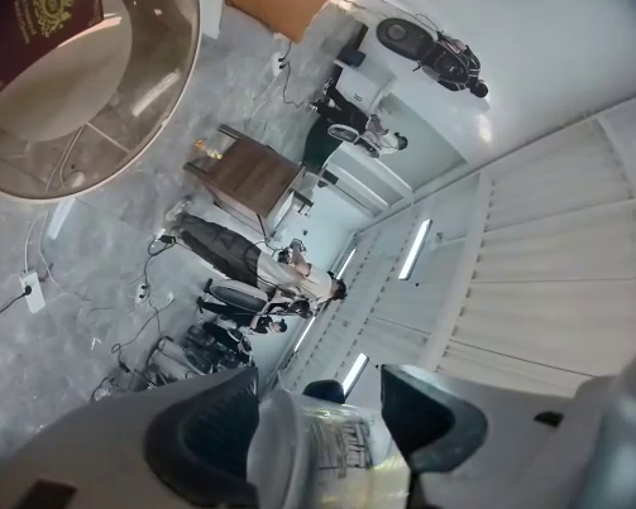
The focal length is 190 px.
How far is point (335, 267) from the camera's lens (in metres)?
5.642

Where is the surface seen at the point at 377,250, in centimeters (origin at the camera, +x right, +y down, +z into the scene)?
(154.8, -11.2, 483.9)

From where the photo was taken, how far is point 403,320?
262.0 centimetres

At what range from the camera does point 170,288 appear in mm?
1906

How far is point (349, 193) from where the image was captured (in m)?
5.434

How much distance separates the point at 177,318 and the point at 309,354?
3.236 m

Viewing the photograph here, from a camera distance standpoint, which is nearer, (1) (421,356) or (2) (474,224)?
(1) (421,356)

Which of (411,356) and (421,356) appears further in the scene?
(411,356)

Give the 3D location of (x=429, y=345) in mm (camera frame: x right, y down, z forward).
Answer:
(1241, 995, 1785)

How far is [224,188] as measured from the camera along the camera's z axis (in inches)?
49.39

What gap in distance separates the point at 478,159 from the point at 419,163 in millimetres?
1165

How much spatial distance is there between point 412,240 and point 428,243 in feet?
1.650

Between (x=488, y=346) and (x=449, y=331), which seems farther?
(x=449, y=331)

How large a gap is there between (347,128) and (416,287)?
2636 mm

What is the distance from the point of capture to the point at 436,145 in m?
2.879

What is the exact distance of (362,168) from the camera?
176.68 inches

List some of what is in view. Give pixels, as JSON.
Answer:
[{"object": "booklet", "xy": [33, 11]}]

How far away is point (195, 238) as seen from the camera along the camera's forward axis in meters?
1.445
